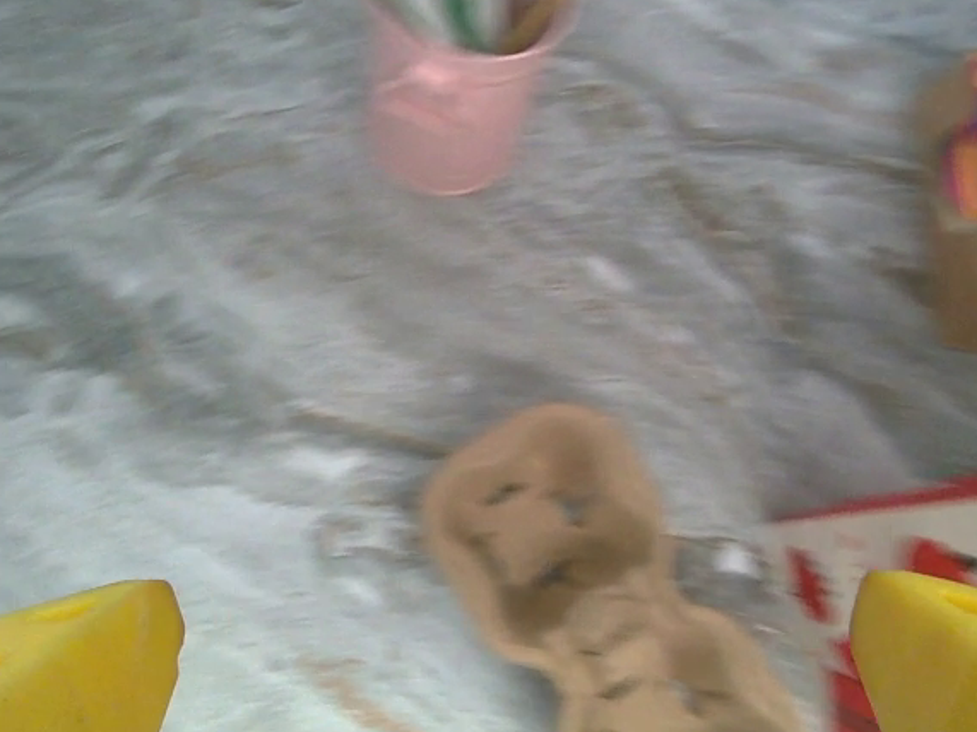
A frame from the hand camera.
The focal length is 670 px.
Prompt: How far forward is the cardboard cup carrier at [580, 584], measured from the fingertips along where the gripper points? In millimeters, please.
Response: 172

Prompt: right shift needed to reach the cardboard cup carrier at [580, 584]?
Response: Yes

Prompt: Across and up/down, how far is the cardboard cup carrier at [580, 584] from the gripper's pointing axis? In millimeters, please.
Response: right by 33; down by 159

